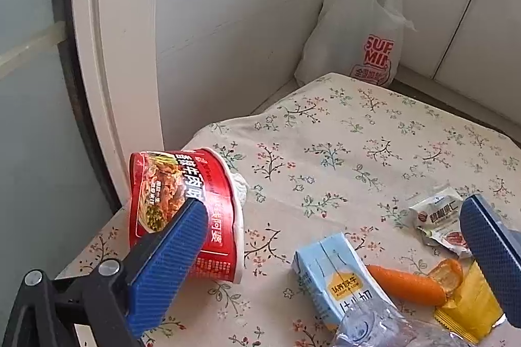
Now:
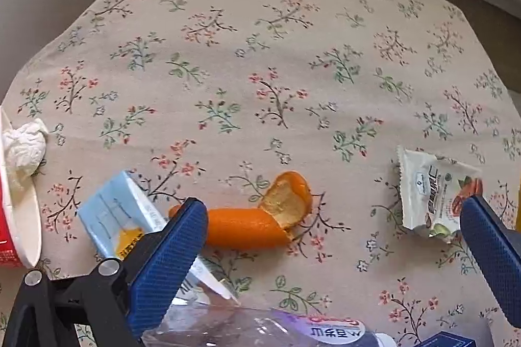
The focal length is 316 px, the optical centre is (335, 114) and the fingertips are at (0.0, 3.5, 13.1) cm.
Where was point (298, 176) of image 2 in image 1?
[455, 262]
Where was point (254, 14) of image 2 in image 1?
[412, 150]
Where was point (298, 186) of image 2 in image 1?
[456, 268]
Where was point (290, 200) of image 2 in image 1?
[447, 277]
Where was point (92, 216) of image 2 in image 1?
[311, 257]
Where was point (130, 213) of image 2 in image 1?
[347, 262]
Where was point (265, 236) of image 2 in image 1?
[431, 294]
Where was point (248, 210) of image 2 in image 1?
[420, 276]
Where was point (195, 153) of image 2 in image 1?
[377, 236]
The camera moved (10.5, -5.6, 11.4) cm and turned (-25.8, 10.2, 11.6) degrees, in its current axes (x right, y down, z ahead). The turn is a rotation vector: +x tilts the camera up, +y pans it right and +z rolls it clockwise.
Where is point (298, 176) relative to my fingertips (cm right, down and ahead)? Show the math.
Same point in image 1: (455, 262)
Lens distortion: too large to triangulate
Depth: about 22.2 cm
Right of the camera = (x - centre x) * depth / focal length = (298 - 335) * 22.2 / 316 = -2.6 cm
Down from the camera = (y - centre y) * depth / focal length = (176 - 114) * 22.2 / 316 = 4.4 cm
From the fingertips = (right, down, depth) - fingertips = (-2.6, 4.4, 22.2) - (0.0, 3.5, 13.1) = (-2.6, 0.9, 9.1) cm
Would the fingertips close on that exact spot? no
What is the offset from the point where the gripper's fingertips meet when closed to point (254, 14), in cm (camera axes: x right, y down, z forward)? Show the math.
Same point in image 1: (412, 150)
Lens distortion: too large to triangulate
Depth: about 31.4 cm
Right of the camera: about -8.5 cm
Down from the camera: about -10.6 cm
From the fingertips = (right, down, depth) - fingertips = (-8.5, -10.6, 31.4) - (0.0, 3.5, 13.1) = (-8.5, -14.1, 18.3) cm
Would the fingertips close on that exact spot? no
